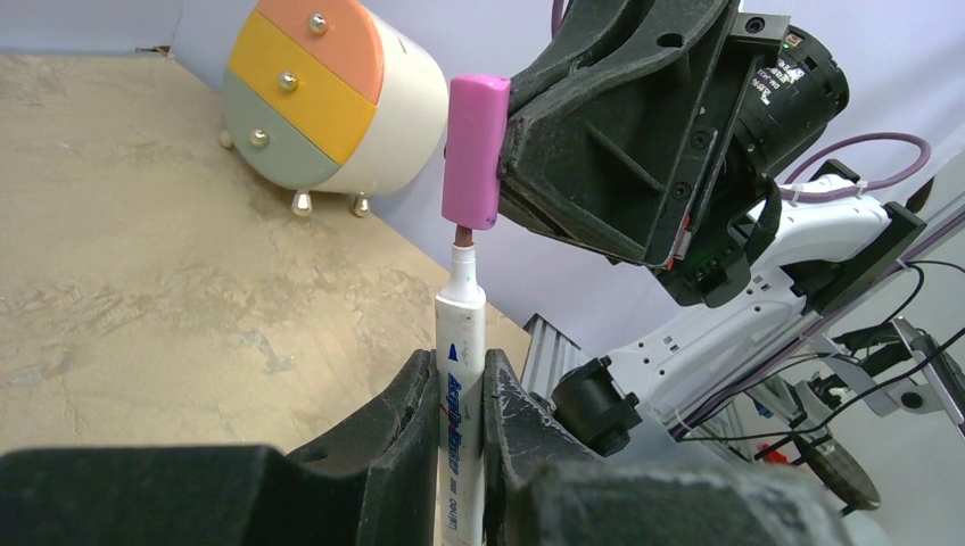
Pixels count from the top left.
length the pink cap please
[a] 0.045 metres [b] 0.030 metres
b
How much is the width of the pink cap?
0.011 metres.
